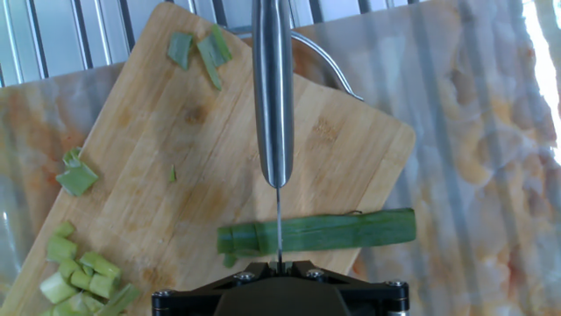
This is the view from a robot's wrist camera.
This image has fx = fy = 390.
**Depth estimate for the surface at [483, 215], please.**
32.7 centimeters

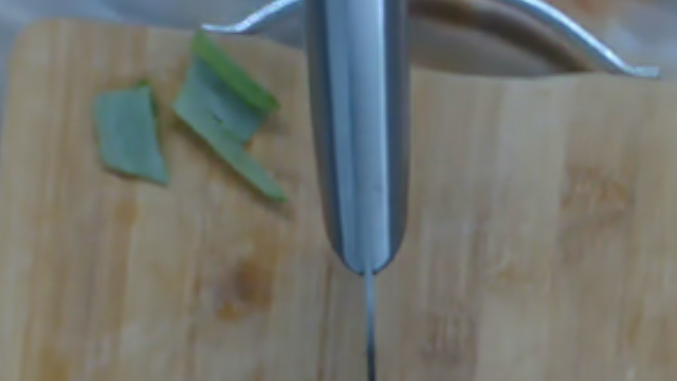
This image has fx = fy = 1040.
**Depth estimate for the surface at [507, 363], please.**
29.3 centimeters

